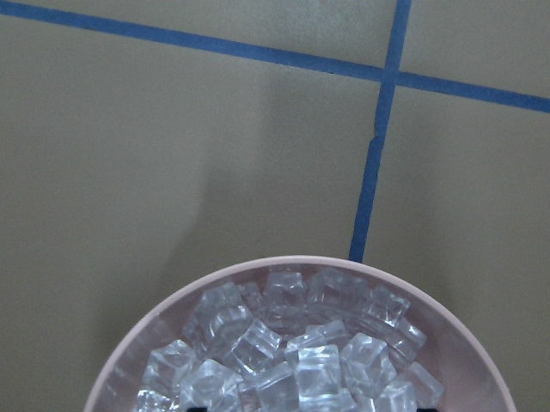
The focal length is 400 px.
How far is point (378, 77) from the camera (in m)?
0.276
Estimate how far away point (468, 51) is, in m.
0.276
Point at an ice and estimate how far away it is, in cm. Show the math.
Pixel: (367, 368)
Endpoints: (347, 386), (385, 344)
Apparent span = √((385 - 347)² + (386 - 344)²) = 57 px
Actual span ≈ 3.1 cm
Distance = focal length · actual span / apparent span = 400 · 3.1 / 57 = 21.8 cm
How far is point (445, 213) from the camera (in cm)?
27.4
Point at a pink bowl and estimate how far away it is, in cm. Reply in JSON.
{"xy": [453, 355], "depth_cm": 20.2}
